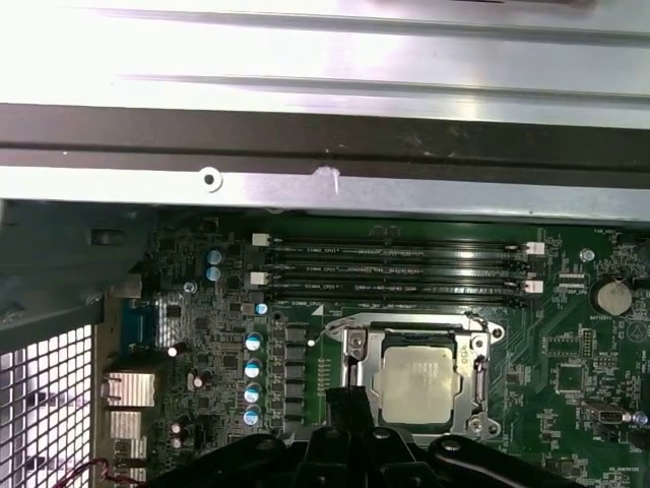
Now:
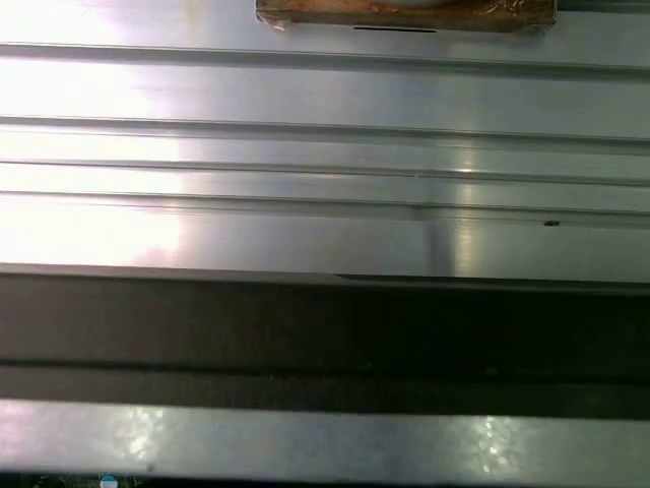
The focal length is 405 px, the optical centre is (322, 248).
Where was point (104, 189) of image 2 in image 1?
hidden
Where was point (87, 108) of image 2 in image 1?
[205, 65]
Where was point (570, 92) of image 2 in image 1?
[614, 55]
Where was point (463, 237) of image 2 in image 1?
hidden
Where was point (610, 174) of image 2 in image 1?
[644, 127]
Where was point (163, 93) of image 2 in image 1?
[270, 53]
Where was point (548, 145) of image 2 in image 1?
[594, 102]
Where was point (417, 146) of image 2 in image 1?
[485, 102]
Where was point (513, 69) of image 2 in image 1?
[567, 36]
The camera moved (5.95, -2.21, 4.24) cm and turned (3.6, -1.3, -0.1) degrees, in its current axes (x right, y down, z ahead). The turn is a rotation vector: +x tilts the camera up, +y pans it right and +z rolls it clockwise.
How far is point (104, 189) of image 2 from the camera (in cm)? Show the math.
Same point in image 1: hidden, so can't triangulate
Depth by eye ~ 21.8 cm
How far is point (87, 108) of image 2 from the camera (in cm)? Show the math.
Same point in image 1: (205, 65)
Lens distortion: small
Corrected for the turn = (205, 65) rotated by (-3.6, 1.3, 0.1) degrees = (218, 96)
Parallax in x = 218 - 87 = 131 px
Pixels from centre = 218 - 322 = -104 px
Depth = (focal length * move right - pixels from centre * move ahead) / parallax = (405 * 5.95 - (-104) * 4.24) / 131 = (2409.75 - (-440.96)) / 131 = 2850.71 / 131 = 21.8 cm
